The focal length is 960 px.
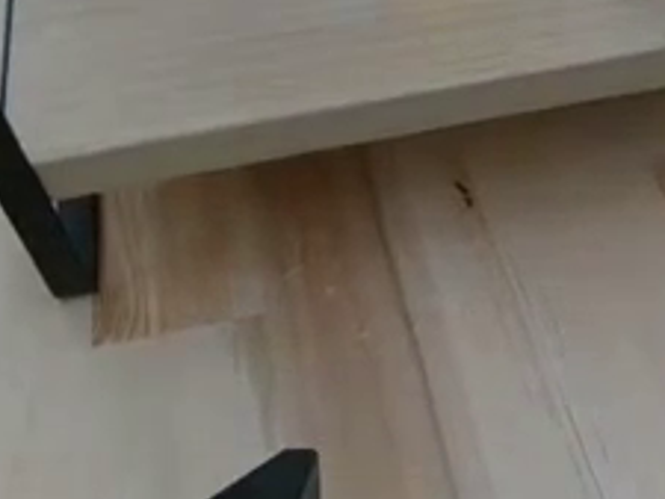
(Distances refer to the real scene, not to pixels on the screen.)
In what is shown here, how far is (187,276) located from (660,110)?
0.144 meters

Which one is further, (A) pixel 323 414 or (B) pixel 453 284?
(B) pixel 453 284

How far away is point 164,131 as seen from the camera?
23.0 centimetres

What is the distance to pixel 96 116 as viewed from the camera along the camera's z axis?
236mm

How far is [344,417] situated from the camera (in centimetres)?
22.5

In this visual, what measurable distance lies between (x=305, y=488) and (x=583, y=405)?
137 mm

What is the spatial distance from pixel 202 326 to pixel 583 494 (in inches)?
4.07

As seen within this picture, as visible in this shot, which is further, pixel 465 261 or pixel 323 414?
pixel 465 261

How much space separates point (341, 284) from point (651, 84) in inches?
3.65

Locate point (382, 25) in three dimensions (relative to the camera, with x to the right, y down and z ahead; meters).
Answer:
(0.013, -0.056, 0.247)

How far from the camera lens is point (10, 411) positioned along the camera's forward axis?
0.238m

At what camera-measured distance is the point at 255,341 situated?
9.59 inches

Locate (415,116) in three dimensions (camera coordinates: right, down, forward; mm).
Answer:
(20, -31, 232)

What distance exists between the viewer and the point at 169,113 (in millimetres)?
234

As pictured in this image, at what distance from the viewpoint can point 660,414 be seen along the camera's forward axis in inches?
8.44

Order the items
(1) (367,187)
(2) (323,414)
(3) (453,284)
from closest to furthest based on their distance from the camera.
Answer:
(2) (323,414) → (3) (453,284) → (1) (367,187)

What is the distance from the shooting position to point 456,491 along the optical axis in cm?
20.8

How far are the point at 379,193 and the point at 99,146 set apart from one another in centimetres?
7.9

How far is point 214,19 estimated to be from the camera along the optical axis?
0.257 metres

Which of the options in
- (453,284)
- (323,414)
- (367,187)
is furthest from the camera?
(367,187)

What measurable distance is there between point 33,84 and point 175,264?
0.056m

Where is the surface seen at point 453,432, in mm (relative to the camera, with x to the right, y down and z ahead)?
(28, 42, 219)
